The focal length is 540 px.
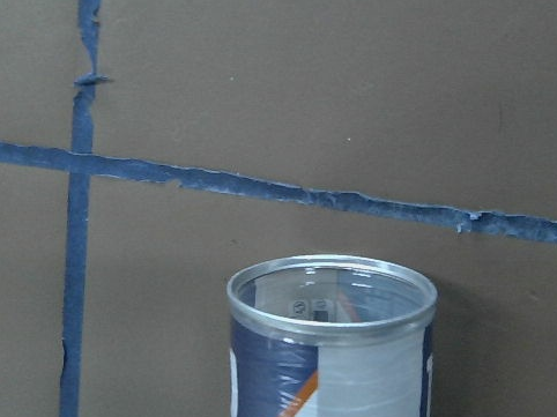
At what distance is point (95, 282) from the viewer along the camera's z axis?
25.5cm

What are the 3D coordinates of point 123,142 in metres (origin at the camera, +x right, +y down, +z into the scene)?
(-0.069, -0.029, 0.241)

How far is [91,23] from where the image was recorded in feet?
0.769

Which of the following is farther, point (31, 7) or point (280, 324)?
point (31, 7)

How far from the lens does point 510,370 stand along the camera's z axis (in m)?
0.229

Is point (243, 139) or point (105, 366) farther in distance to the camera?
point (105, 366)

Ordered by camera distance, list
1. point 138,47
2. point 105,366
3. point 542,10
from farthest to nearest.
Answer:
point 105,366 → point 138,47 → point 542,10

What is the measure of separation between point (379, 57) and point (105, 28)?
118 millimetres

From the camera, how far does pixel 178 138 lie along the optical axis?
0.775 ft

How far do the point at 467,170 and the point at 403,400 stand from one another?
9.7 centimetres

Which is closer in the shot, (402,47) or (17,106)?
(402,47)

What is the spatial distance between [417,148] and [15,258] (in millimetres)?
193

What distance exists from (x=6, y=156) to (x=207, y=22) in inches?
4.45

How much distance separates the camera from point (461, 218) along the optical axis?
0.727ft

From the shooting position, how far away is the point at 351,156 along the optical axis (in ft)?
0.738

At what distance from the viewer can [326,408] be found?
0.168 metres

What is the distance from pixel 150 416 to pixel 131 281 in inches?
2.68

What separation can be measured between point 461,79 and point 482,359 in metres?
0.120

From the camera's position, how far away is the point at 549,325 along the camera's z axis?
0.223 m

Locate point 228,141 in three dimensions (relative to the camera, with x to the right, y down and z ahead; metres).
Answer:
(-0.022, -0.029, 0.233)

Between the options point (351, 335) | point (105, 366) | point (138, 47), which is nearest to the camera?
point (351, 335)

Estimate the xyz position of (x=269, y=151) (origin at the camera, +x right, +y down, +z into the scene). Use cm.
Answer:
(-0.4, -2.4, 23.0)

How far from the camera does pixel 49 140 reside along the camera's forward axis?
247 mm
